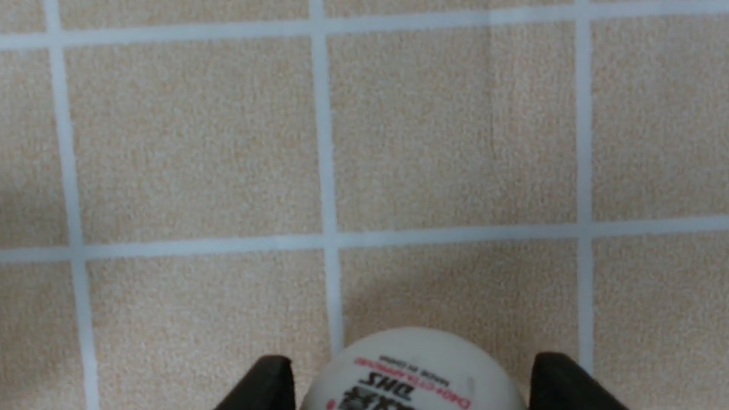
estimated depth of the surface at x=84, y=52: 4.9 inches
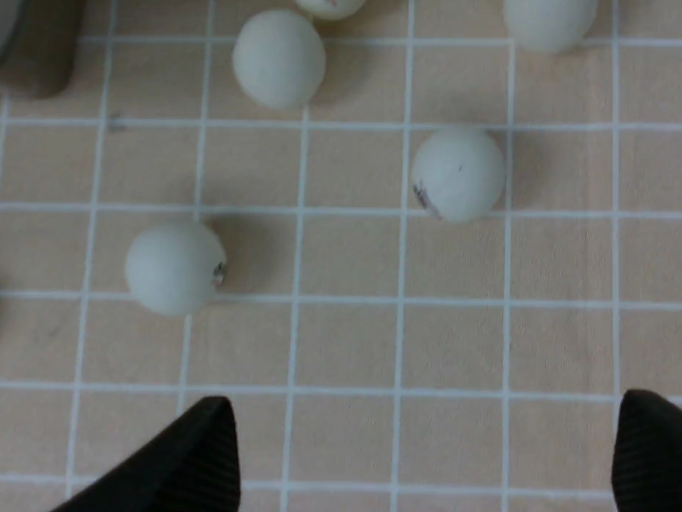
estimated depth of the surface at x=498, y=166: 10.5 inches
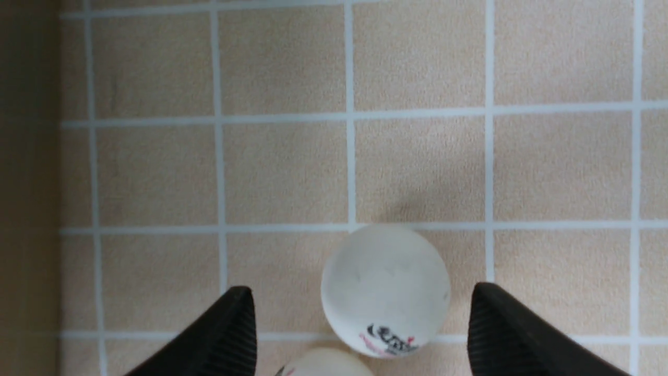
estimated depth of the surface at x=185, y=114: 6.7 inches
